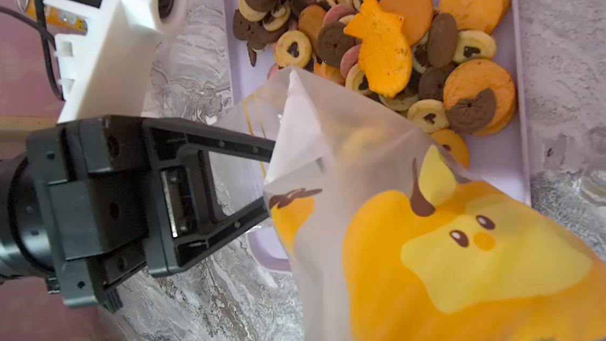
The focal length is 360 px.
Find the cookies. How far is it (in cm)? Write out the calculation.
Position in the image: (370, 9)
Opposite edges: (359, 52), (403, 34)
Size in the image = √((403 - 359)² + (52 - 34)²) = 48 px
Real size ≈ 3.1 cm
Distance from the camera = focal length × real size / size in the image = 360 × 3.1 / 48 = 23.2 cm
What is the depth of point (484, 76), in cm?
22.8
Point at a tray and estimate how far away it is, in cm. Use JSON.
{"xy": [498, 159], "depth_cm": 24.3}
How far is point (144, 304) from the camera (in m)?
0.56
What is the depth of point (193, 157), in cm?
17.3
